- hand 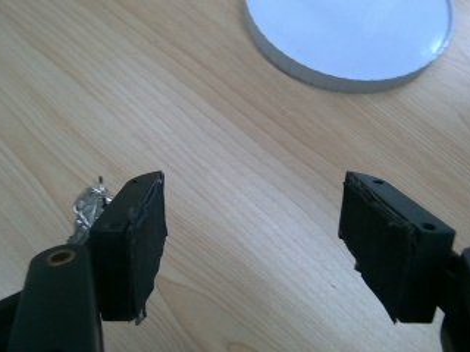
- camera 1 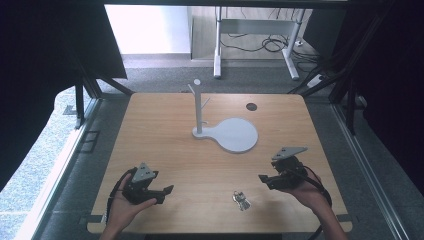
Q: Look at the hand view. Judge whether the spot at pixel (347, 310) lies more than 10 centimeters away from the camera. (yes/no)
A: Yes
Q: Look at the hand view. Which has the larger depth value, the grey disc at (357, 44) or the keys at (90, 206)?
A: The grey disc
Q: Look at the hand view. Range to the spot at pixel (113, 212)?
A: 7.6 centimeters
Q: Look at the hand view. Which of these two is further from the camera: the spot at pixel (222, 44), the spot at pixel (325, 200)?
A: The spot at pixel (222, 44)
